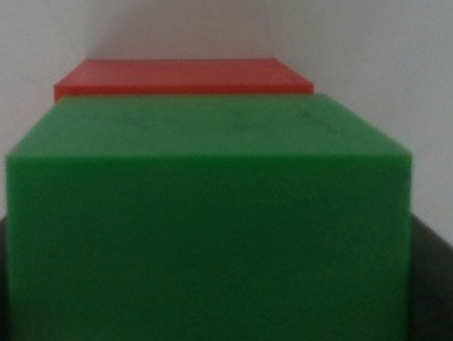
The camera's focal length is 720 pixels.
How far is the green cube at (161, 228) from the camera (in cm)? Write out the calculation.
True span ≈ 5.2 cm
Opposite edges: (8, 228), (409, 228)
Span in the image = 409 − 8 = 401 px
Distance = focal length × true span ÷ span in the image = 720 × 5.2 ÷ 401 = 9.3 cm
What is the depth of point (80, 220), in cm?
9.1
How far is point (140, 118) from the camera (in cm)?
12.1
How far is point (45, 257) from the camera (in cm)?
9.1
